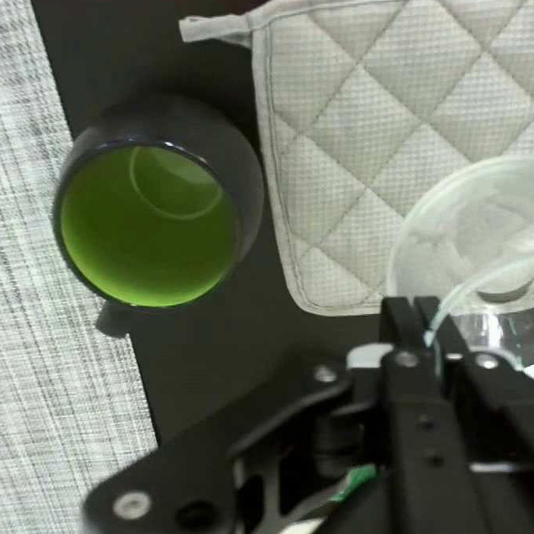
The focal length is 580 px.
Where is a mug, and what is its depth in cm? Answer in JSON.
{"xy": [156, 218], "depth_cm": 36.1}
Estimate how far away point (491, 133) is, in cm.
36.1
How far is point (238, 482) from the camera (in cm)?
9.5
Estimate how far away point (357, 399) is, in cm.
12.2
